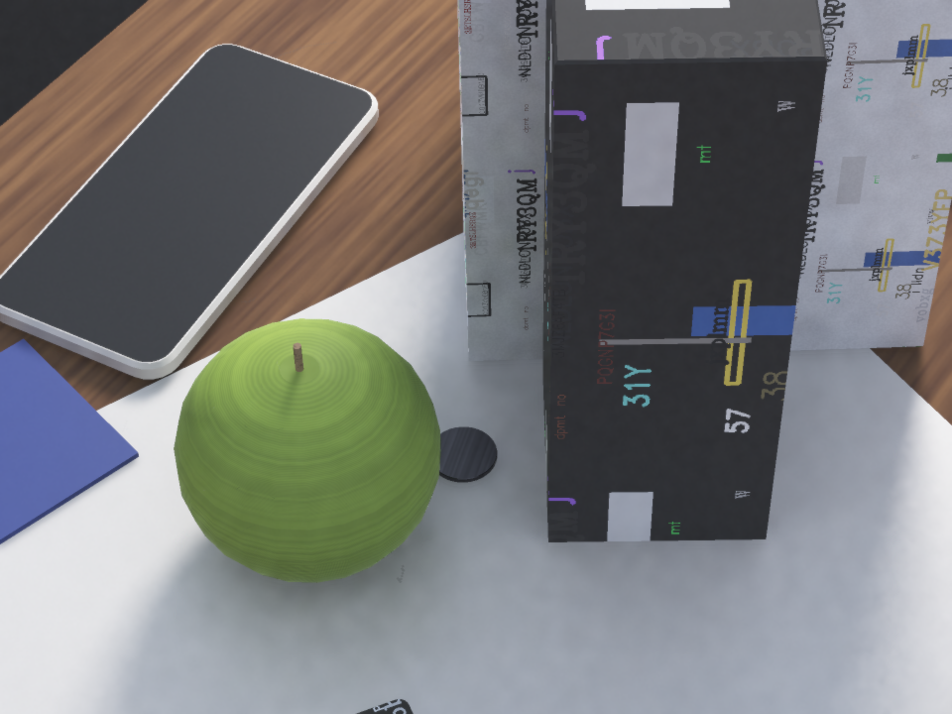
1. What distance is the box @ column 672, row 259 from the camera at? No need to be exact.
65 centimetres
2. Give me the direct distance from the coin @ column 466, row 454 to the box @ column 672, row 259. No need to be exact.
14 centimetres
3. The phone @ column 184, row 210 — depth? No need to be exact.
83 centimetres
4. What depth would a depth sensor at the camera report for the point at column 189, row 60? No need to be exact.
90 centimetres
5. Tell me the distance from the viewpoint to the point at column 446, row 614. No need to be exact.
72 centimetres
6. Please compute the straight-line distance between the phone @ column 184, row 210 and the point at column 314, row 530. No need to be exact.
19 centimetres
